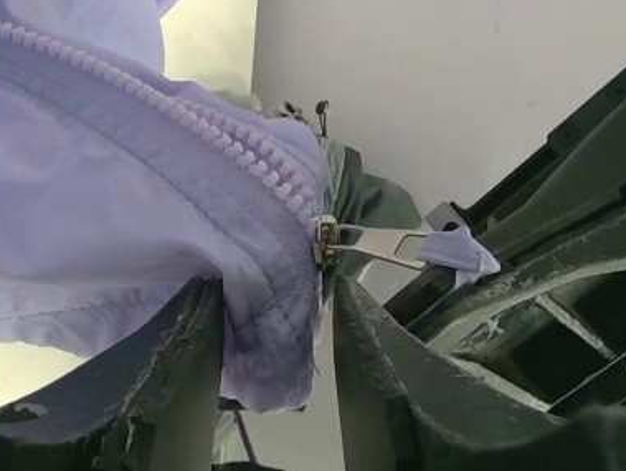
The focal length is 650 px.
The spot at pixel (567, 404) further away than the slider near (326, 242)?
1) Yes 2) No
1) Yes
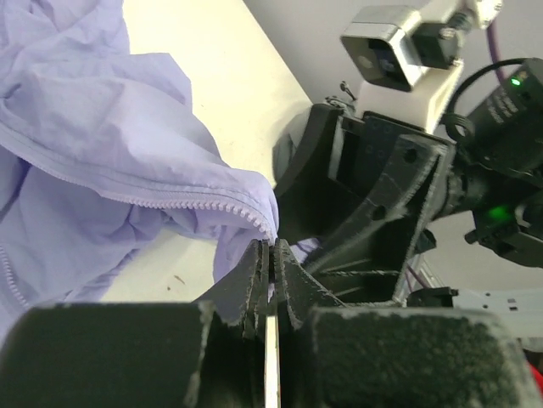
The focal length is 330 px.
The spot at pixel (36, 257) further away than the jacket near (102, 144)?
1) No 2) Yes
2) Yes
